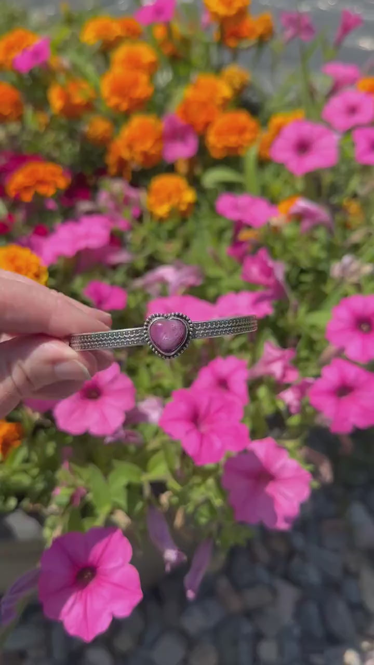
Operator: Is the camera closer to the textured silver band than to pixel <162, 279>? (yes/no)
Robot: yes
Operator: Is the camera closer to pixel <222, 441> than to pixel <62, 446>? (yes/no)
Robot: yes
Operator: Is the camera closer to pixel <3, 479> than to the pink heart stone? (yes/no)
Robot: no
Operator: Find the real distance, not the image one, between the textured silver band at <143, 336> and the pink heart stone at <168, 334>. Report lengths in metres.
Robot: 0.008
